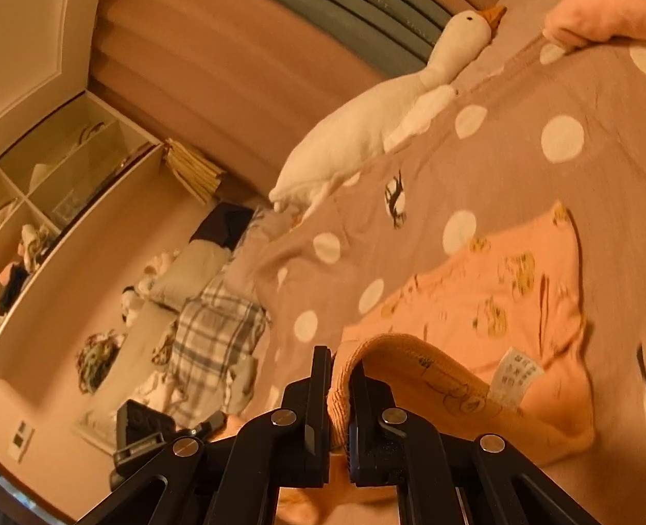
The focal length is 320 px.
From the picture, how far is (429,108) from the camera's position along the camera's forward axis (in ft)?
1.956

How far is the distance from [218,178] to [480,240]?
154.2 centimetres

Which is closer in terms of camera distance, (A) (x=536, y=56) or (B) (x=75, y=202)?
(A) (x=536, y=56)

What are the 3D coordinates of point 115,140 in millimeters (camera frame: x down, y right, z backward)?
(-787, -1325, -1608)

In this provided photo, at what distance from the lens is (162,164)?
1798 millimetres

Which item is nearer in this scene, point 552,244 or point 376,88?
point 552,244

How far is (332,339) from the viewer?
0.582 metres

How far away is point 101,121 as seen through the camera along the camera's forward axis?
1577 millimetres

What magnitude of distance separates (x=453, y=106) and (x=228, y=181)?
159.0cm

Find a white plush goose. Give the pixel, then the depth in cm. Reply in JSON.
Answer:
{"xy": [367, 128], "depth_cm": 68.9}

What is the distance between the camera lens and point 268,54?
3.876ft

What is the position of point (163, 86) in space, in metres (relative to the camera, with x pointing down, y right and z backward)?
(-0.992, -0.904, -1.433)

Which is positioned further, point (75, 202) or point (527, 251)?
point (75, 202)

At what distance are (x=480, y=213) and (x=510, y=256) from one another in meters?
0.106

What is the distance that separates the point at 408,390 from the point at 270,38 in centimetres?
145.6

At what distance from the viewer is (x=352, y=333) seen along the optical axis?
517mm

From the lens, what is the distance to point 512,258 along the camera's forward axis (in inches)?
11.53

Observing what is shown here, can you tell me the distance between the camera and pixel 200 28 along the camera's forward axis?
113.2 cm
